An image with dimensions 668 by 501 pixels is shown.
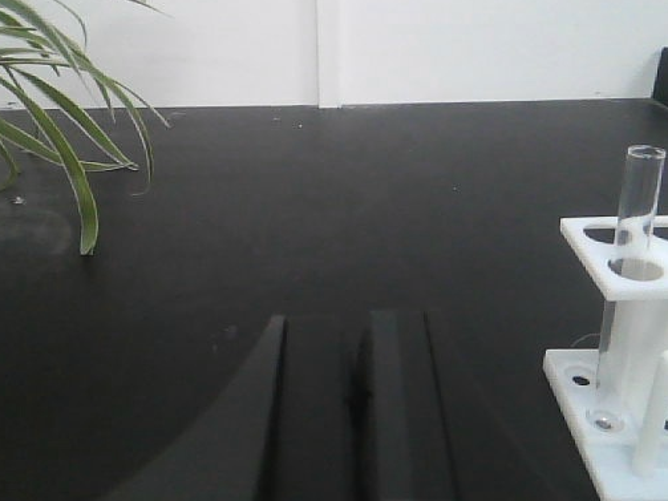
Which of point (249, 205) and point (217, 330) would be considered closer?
point (217, 330)

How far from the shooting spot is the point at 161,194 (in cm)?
60.0

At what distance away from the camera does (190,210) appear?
1.872 ft

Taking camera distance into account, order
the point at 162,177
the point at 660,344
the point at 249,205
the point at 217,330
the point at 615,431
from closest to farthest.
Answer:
the point at 660,344, the point at 615,431, the point at 217,330, the point at 249,205, the point at 162,177

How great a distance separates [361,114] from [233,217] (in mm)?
302

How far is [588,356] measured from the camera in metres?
0.38

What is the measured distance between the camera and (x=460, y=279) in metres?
0.47

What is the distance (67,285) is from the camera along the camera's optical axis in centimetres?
46.8

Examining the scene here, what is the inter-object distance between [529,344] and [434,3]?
0.53 meters

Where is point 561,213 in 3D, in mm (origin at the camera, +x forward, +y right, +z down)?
(560, 195, -32)

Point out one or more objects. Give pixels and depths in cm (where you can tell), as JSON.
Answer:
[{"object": "test tube", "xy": [639, 217], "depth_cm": 28.7}, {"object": "green plant", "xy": [35, 67]}]

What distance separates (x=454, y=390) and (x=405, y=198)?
50.4 cm

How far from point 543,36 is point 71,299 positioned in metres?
0.65

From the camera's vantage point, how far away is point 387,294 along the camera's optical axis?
17.80 inches

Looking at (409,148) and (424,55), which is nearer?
(409,148)

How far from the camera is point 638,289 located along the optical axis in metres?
0.28

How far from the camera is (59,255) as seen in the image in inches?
19.81

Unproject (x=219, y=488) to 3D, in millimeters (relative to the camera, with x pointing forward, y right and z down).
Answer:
(72, -12, 25)
